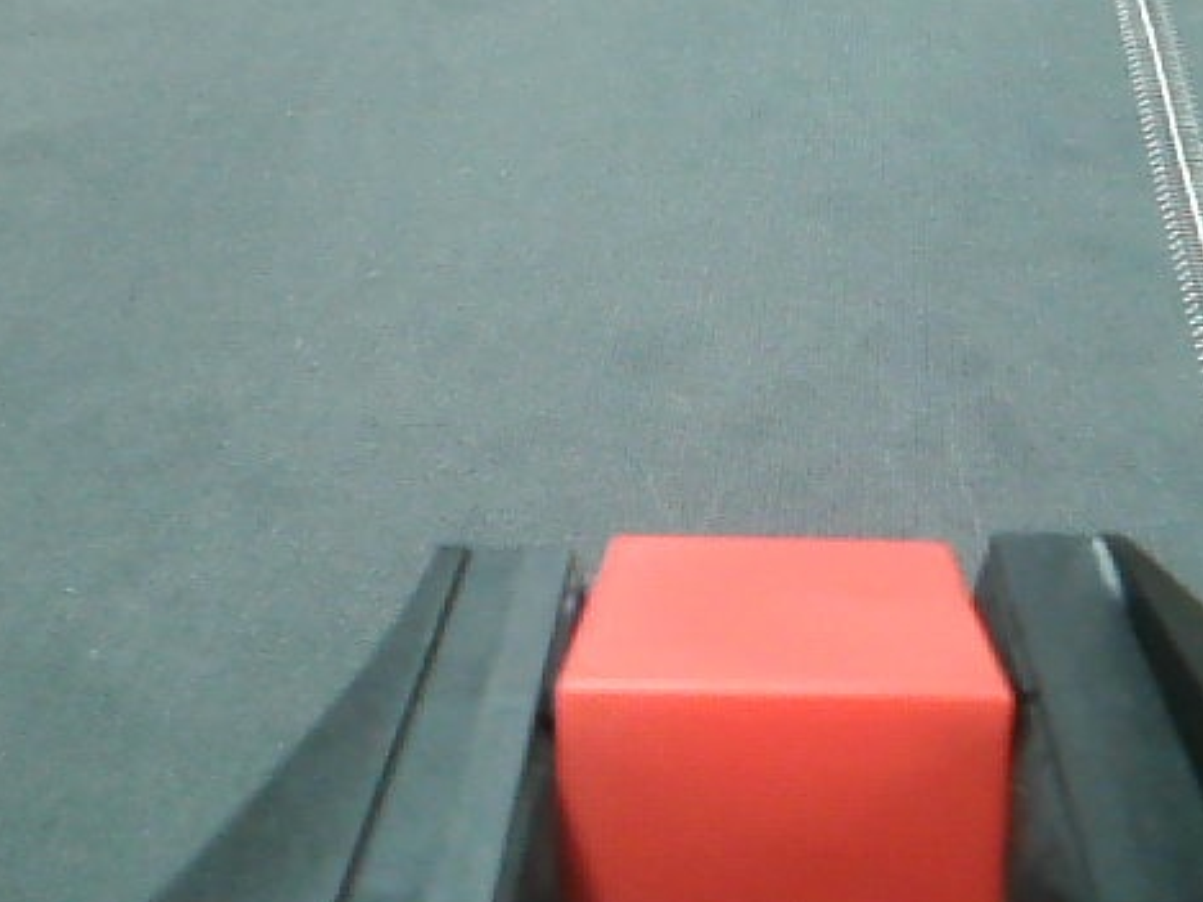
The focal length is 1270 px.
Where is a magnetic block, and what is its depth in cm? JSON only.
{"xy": [785, 707], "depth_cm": 8.8}
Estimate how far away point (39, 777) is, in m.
0.368
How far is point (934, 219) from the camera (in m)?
0.567
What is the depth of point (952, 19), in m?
0.706
